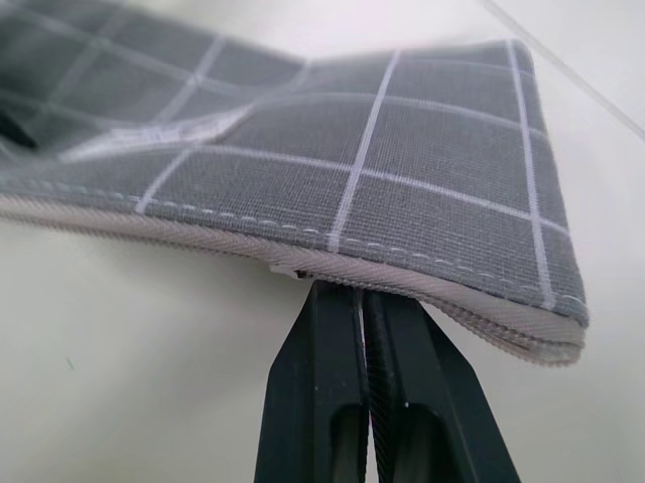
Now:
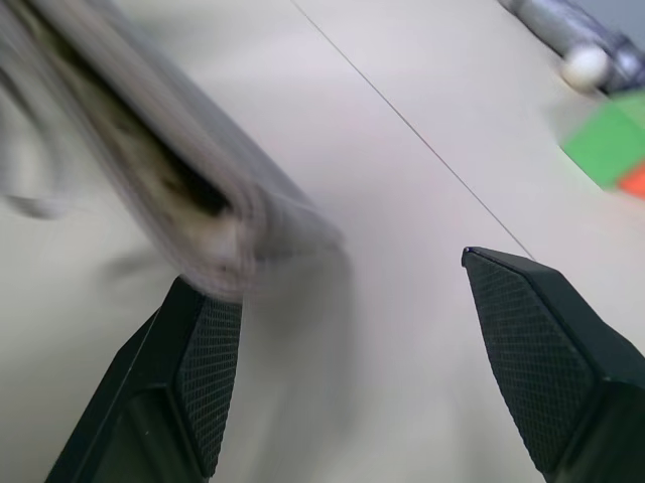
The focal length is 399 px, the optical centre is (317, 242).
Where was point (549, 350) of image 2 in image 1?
on the gripper
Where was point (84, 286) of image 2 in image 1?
[165, 309]
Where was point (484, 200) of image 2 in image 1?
[606, 75]
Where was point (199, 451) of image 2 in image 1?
on the gripper
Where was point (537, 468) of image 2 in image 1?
on the gripper
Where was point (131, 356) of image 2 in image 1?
on the gripper
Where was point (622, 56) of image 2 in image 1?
out of view
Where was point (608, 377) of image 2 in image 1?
on the gripper
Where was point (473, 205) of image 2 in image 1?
[591, 87]
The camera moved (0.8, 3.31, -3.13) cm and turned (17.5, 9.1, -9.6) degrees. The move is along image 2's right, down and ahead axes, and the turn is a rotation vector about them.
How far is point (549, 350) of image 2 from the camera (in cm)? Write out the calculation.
Same point in image 1: it moves with the camera, so can't triangulate
Depth by eye: about 6.6 cm
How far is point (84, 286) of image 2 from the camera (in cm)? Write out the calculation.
Same point in image 1: (165, 309)
Lens distortion: small
Without the rotation = (165, 309) rotated by (-17.5, -9.1, 9.6) degrees = (44, 418)
Disparity in y = 418 - 286 = 132 px
Pixels from centre = 418 - 242 = 176 px
Depth = (focal length * move down - pixels from centre * move ahead) / disparity = (399 * 3.31 - 176 * (-3.13)) / 132 = (1320.69 - (-550.88)) / 132 = 1871.57 / 132 = 14.2 cm
